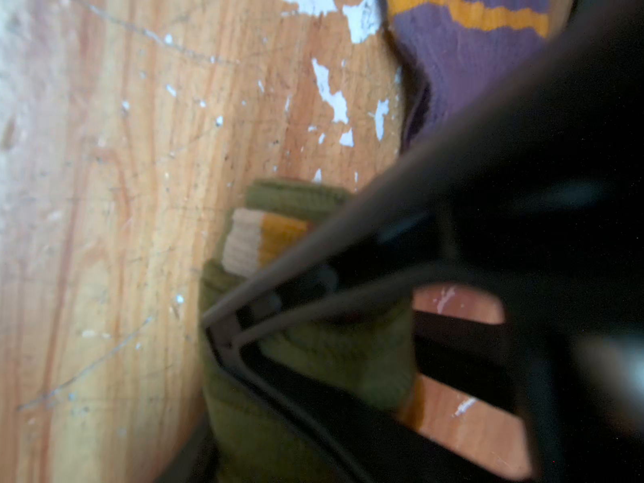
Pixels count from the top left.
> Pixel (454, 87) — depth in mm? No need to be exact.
The camera's distance to pixel (454, 87) comes out to 100 millimetres.
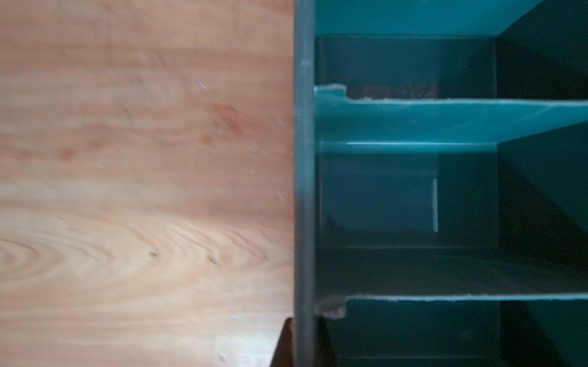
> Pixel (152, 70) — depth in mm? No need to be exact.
The camera's distance to pixel (152, 70) comes out to 176 millimetres.
